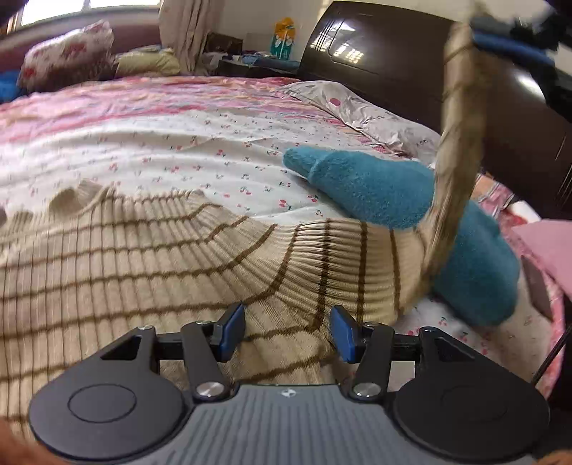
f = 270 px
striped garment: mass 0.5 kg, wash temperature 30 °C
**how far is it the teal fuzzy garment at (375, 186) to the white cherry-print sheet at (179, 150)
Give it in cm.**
27.4

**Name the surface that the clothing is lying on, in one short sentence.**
The clothing is lying on a bed with a patterned sheet.

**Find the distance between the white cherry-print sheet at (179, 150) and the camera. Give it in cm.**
34.6

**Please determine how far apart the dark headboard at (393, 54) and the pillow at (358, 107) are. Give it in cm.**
44.7

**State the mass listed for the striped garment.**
0.5 kg

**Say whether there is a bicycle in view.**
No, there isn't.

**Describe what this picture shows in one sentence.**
A black two-sided gripper is in front of a beige garment with brown stripes, with a teal fuzzy item beside it on a bed covered in a white sheet with a small red print.

